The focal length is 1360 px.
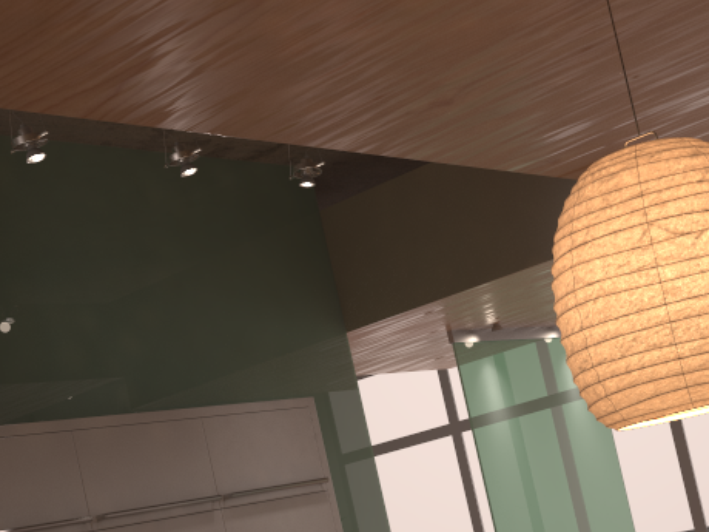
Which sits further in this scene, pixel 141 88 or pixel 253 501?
pixel 253 501

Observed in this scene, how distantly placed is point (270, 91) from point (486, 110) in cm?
77

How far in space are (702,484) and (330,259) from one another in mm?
4695

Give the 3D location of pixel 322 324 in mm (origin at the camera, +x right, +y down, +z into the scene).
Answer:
(-139, 263, 6126)

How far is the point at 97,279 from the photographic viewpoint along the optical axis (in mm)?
5280

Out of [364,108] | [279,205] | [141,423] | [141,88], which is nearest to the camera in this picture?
[141,88]

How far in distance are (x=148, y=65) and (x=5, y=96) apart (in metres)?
0.32

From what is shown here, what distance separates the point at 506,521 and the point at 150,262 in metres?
2.37

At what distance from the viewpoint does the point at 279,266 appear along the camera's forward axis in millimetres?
6034

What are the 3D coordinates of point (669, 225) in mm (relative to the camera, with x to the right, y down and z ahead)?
(485, -63, 2084)

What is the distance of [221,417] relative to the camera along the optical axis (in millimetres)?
4993

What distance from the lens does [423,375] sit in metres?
11.6

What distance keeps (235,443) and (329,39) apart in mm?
2194

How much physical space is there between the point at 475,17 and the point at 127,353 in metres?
2.51

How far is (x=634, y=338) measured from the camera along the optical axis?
81.7 inches

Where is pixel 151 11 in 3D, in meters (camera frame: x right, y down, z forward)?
(-0.40, -0.50, 2.84)

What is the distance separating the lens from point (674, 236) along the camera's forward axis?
6.80 feet

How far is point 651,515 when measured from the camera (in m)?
10.1

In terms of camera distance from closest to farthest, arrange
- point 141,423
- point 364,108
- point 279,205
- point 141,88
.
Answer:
point 141,88 → point 364,108 → point 141,423 → point 279,205

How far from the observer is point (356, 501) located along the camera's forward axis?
19.5ft

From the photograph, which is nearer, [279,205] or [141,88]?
[141,88]

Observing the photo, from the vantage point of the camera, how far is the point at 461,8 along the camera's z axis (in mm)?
3150
